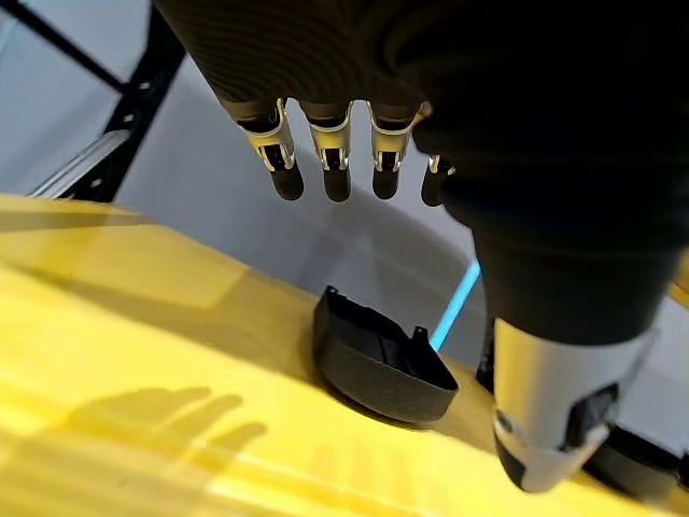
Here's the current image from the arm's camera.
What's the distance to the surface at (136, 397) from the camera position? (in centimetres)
About 16.3 cm
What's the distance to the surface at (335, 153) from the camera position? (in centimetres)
About 18.2 cm
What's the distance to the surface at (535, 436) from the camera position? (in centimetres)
About 7.3 cm
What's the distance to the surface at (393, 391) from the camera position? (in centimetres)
About 25.0 cm
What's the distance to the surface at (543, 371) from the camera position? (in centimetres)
About 6.6 cm
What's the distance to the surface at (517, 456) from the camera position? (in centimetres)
About 7.8 cm
